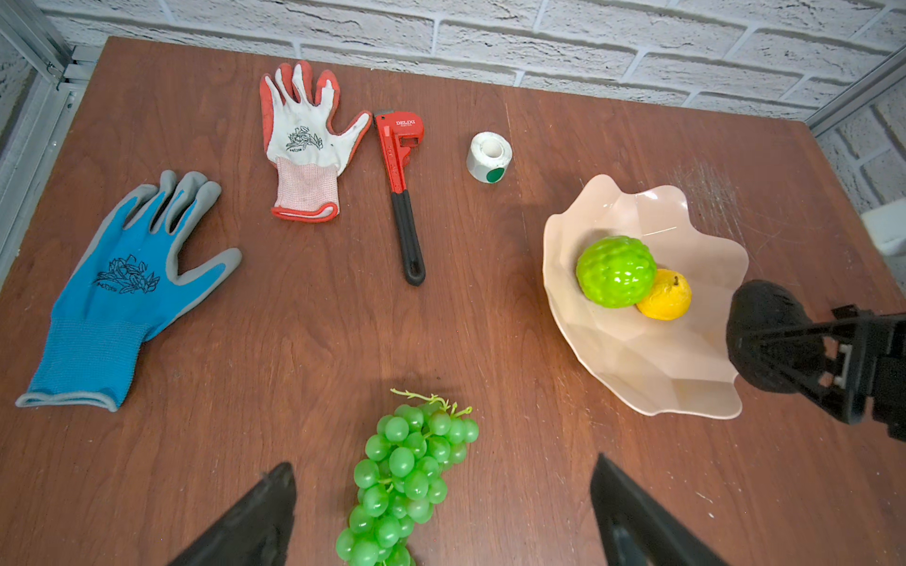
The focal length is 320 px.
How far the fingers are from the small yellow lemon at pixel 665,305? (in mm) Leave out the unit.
351

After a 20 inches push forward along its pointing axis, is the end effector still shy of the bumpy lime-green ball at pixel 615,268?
No.

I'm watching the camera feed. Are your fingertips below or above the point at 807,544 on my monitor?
Above.

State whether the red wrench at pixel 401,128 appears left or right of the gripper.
left

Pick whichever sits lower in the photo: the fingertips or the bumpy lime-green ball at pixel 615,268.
The fingertips.

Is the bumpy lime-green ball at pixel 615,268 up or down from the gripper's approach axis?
down

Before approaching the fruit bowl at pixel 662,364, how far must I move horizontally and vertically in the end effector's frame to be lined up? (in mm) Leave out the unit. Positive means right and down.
(240, 131)

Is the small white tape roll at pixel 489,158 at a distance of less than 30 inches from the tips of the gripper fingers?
Yes.

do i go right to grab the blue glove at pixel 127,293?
No.

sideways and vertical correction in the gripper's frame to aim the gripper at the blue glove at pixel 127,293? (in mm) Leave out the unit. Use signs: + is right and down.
(-285, 40)

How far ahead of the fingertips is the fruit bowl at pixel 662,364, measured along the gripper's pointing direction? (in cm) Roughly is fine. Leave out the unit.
21

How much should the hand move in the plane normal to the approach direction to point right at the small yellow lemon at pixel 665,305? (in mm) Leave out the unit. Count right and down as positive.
(244, 77)

